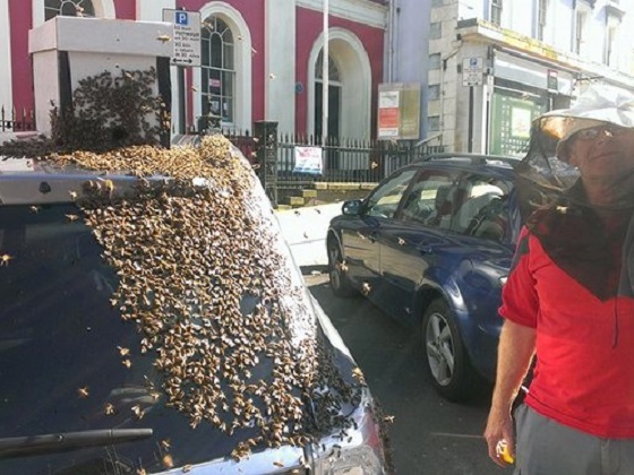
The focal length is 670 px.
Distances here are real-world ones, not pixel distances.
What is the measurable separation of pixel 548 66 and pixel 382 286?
64.2 feet

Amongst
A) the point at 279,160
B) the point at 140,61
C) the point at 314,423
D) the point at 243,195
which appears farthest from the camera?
the point at 279,160

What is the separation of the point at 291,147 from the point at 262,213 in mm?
11440

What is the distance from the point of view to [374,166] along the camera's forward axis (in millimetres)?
16591

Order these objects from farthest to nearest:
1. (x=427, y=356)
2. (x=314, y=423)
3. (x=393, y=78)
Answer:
(x=393, y=78), (x=427, y=356), (x=314, y=423)

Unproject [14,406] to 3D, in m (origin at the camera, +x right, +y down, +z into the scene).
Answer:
(-0.81, 0.45, 1.79)

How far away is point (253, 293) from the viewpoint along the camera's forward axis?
7.10 ft

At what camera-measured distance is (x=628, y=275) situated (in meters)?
1.92

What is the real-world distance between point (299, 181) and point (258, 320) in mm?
12079

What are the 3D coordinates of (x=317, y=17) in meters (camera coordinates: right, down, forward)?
(0.01, -5.72, 17.38)

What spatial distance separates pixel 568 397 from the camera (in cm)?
210

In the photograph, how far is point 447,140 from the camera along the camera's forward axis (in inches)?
750

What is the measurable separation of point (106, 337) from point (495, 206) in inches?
135

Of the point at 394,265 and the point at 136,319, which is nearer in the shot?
the point at 136,319

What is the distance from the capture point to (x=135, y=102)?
2.84 m

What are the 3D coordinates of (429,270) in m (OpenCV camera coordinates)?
(0.84, 0.25, 5.02)

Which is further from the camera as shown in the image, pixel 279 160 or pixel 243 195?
pixel 279 160

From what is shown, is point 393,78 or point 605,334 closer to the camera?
point 605,334

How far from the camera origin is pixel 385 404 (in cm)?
478

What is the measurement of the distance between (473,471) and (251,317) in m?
2.42

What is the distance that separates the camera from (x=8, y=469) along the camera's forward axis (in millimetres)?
1567

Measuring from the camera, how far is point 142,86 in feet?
9.44

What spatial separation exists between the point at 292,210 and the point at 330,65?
7.47 m
